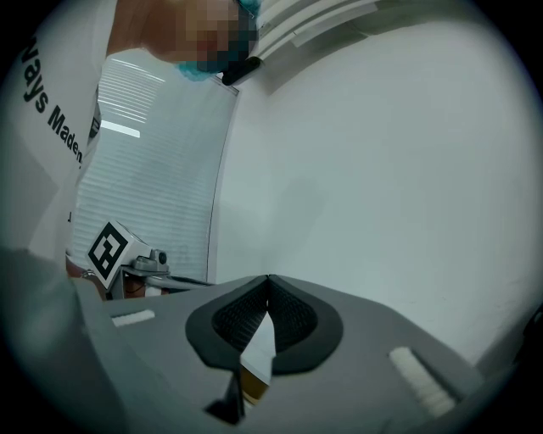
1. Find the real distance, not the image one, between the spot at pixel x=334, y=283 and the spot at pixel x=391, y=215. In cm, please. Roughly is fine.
Around 30 cm.
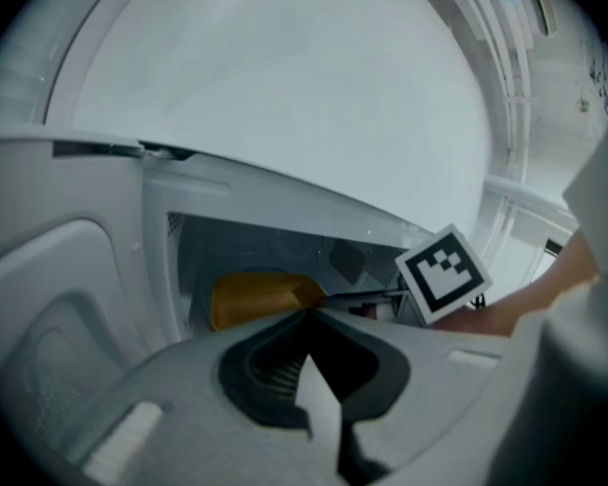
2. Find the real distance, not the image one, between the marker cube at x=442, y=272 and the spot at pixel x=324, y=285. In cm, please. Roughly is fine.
Around 28 cm.
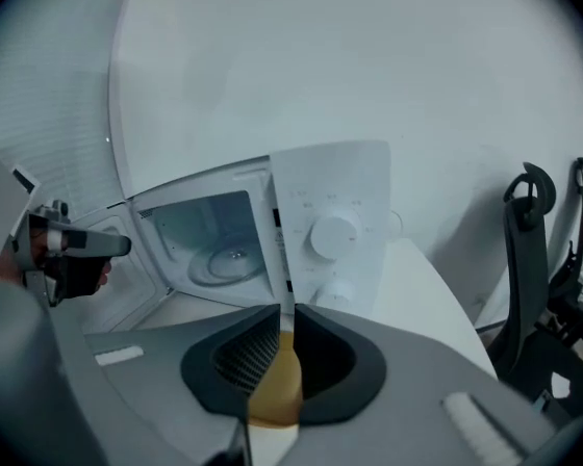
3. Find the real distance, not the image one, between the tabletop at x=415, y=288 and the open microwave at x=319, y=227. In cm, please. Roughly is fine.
Around 27 cm.
